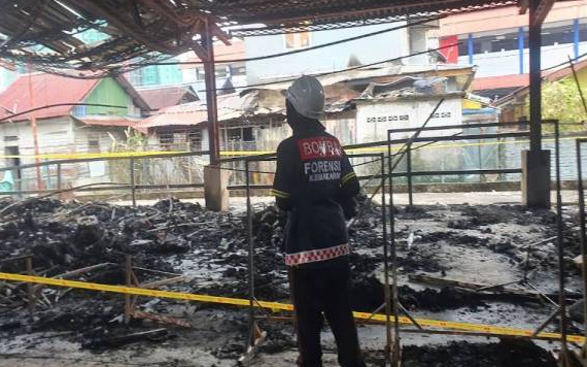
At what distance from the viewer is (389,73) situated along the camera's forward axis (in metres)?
21.8

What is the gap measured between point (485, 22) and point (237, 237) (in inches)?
1048

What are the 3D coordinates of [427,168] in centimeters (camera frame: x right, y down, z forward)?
(427, -47, 1559)

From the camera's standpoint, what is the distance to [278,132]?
18.7 metres

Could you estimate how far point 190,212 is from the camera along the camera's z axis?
10.2 meters

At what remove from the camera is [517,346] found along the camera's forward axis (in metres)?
3.37

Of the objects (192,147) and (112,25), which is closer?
(112,25)

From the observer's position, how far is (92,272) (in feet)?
18.7

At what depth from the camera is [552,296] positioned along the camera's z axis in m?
4.43

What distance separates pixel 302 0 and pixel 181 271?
4618 millimetres

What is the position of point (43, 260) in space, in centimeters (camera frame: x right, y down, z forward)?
(-309, 95, 608)

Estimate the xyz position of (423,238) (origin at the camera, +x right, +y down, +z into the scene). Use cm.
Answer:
(187, 79, 706)

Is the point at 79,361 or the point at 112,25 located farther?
the point at 112,25

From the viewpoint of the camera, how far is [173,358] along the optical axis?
361 cm

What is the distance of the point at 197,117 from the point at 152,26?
1449 cm

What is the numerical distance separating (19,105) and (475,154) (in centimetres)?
2267

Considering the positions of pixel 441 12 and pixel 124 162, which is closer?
pixel 441 12

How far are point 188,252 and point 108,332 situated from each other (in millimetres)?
3000

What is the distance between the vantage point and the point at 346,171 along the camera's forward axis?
300 cm

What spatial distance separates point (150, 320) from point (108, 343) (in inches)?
18.5

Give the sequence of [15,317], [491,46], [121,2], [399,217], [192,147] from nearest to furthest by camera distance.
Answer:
1. [15,317]
2. [121,2]
3. [399,217]
4. [192,147]
5. [491,46]

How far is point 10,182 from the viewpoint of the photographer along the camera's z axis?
1680 centimetres

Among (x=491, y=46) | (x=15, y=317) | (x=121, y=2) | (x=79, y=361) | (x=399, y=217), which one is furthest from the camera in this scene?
(x=491, y=46)
